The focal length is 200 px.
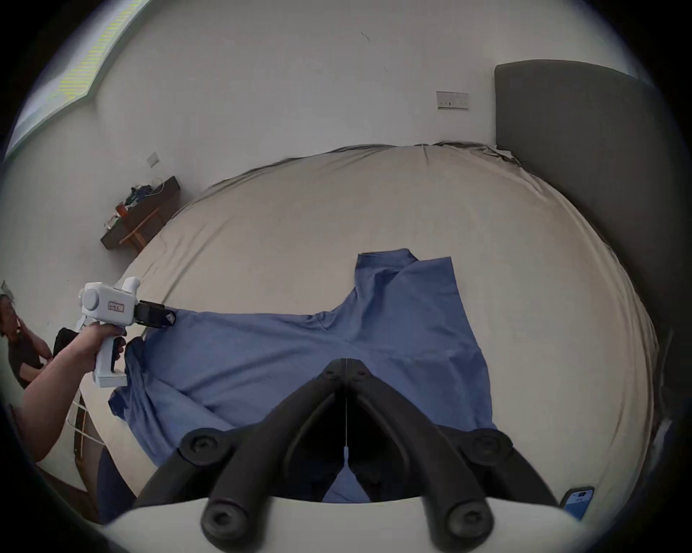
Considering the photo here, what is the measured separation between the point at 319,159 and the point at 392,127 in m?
0.428

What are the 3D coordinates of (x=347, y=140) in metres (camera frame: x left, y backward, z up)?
(-0.010, -0.970, 0.750)

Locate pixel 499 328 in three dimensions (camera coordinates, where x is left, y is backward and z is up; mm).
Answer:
(-205, -219, -68)

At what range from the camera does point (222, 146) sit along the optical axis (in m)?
1.009

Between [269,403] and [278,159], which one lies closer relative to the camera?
[269,403]

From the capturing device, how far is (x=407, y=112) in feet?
2.628

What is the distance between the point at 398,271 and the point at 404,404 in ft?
0.820

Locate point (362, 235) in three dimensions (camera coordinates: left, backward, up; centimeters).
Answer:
(-3.3, -40.7, 8.4)

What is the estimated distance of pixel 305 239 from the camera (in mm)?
436

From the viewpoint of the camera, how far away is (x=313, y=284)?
1.108 ft

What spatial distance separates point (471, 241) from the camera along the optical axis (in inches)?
13.31

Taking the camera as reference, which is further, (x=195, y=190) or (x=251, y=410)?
(x=195, y=190)

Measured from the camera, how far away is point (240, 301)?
0.344 metres

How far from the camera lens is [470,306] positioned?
25.2cm

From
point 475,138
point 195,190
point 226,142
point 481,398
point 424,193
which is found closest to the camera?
point 481,398

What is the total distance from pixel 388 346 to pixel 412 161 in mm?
736

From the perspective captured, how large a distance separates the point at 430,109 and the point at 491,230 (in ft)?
2.882

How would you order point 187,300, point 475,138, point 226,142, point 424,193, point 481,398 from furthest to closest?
1. point 226,142
2. point 475,138
3. point 424,193
4. point 187,300
5. point 481,398

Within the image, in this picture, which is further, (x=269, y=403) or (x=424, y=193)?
(x=424, y=193)

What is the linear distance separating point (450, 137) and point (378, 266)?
1045 mm

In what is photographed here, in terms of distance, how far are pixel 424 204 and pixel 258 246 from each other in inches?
16.18

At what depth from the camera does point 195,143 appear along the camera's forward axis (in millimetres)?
970

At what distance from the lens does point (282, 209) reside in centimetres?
57.9
